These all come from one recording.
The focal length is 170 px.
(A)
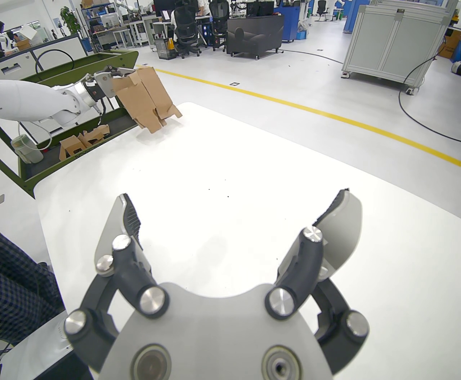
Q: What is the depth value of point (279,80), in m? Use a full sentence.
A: Seen from the camera, point (279,80) lies at a depth of 2.47 m.
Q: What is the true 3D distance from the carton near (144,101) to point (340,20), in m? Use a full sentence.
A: Point (340,20) lies at a distance from the carton near (144,101) of about 7.69 m.
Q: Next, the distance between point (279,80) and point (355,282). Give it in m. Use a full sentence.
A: The real-world distance between point (279,80) and point (355,282) is approximately 2.85 m.
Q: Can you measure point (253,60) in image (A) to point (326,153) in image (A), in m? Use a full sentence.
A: The 3D distance between point (253,60) in image (A) and point (326,153) in image (A) comes to 2.85 m.
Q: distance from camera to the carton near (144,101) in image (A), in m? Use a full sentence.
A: In camera coordinates, the carton near (144,101) in image (A) has a depth of 0.51 m.
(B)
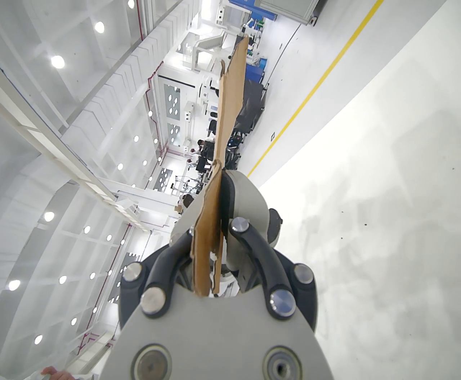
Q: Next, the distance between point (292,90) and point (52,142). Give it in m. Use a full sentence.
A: The actual distance between point (292,90) and point (52,142) is close to 4.37 m.
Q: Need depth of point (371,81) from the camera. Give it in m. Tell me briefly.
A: Point (371,81) has a depth from the camera of 0.29 m.
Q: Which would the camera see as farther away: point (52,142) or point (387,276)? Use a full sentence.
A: Comparing point (52,142) with point (387,276), the object at greater depth is point (52,142).
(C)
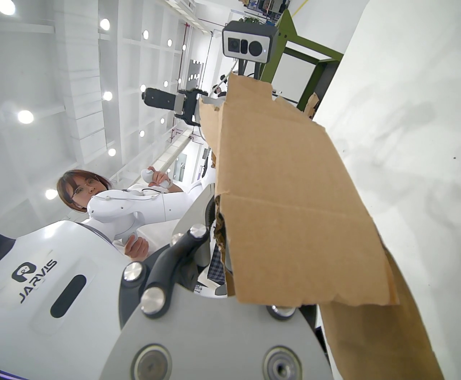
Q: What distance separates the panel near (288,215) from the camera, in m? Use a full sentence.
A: The camera sees the panel near (288,215) at a depth of 0.07 m.
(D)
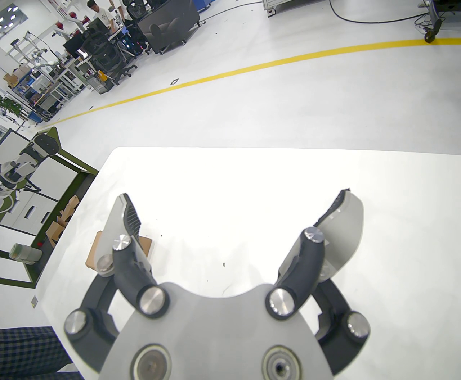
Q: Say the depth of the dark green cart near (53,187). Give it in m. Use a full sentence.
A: In this image, the depth of the dark green cart near (53,187) is roughly 1.24 m.
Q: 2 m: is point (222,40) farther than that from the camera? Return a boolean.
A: True
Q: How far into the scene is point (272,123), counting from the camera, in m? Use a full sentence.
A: Seen from the camera, point (272,123) lies at a depth of 1.26 m.
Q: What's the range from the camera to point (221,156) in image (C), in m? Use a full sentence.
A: From the look of it, point (221,156) in image (C) is 0.08 m from the camera.
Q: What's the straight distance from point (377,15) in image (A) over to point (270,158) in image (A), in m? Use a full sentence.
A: Point (377,15) in image (A) and point (270,158) in image (A) are 2.93 m apart.
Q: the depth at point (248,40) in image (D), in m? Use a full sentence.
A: Point (248,40) in image (D) has a depth from the camera of 2.12 m.
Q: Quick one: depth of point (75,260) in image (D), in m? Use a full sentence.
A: The z-distance from the camera to point (75,260) in image (D) is 0.49 m.
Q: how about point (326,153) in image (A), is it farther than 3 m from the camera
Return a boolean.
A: False
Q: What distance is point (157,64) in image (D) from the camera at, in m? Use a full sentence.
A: From the look of it, point (157,64) in image (D) is 3.11 m from the camera.
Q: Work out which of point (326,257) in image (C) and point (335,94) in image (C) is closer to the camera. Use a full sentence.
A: For point (326,257) in image (C) versus point (335,94) in image (C), closer to the camera is point (326,257) in image (C).
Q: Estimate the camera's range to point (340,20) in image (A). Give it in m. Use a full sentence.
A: Looking through the camera, point (340,20) in image (A) is about 4.88 m away.
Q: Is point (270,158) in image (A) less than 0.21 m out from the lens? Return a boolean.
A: False
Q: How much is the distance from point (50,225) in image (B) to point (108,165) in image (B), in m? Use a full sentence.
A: The direct distance between point (50,225) in image (B) and point (108,165) in image (B) works out to 2.17 m.
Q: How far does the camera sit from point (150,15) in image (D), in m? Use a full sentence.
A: From where the picture was taken, point (150,15) in image (D) is about 2.62 m away.
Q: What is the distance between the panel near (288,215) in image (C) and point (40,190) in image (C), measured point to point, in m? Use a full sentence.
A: Taking depth into account, the panel near (288,215) in image (C) and point (40,190) in image (C) are 5.05 m apart.
